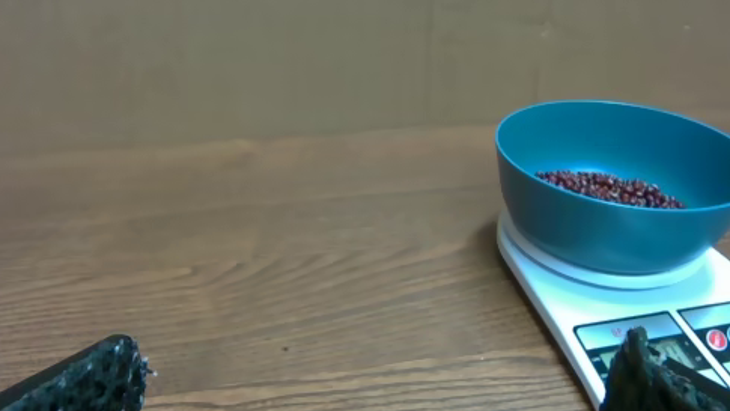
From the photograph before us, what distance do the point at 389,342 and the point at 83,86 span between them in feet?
1.52

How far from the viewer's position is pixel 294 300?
14.02 inches

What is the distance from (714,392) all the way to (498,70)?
1.918 ft

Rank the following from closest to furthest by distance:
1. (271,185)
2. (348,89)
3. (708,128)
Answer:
(708,128) < (271,185) < (348,89)

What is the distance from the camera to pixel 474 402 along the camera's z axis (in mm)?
280

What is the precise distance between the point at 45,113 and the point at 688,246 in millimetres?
635

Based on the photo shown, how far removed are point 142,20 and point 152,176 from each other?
17.0cm

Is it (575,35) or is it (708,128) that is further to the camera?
(575,35)

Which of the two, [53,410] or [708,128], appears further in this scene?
[708,128]

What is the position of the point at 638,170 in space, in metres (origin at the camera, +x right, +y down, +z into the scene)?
(0.226, -0.029, 0.393)

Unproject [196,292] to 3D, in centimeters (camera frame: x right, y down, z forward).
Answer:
(-12.4, 6.4, 36.5)

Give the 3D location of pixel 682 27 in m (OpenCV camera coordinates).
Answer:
(0.413, -0.231, 0.609)

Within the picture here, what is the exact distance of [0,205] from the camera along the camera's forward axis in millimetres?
478

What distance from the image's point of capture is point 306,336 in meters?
0.33

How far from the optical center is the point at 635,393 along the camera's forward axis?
0.09 meters

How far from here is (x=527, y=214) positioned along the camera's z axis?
0.32 meters

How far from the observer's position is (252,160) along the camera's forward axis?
55.0cm

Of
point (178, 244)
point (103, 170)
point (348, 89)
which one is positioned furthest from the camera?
point (348, 89)

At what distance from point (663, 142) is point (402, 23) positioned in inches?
12.39

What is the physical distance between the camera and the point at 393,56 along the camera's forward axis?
58.2 centimetres

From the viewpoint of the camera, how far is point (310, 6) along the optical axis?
1.783ft

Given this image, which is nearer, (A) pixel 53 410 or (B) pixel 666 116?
(A) pixel 53 410

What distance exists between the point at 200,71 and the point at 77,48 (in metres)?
0.13
